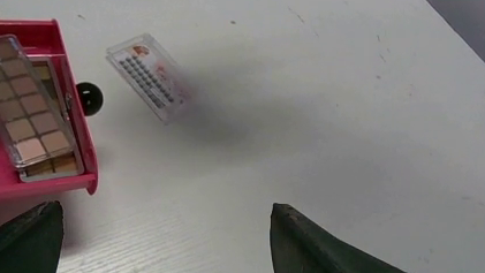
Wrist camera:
| the long eyeshadow palette at [36, 135] left or right of hand | left |
| the long eyeshadow palette at [36, 135] distance along gripper axis (centimeters) | 16 |
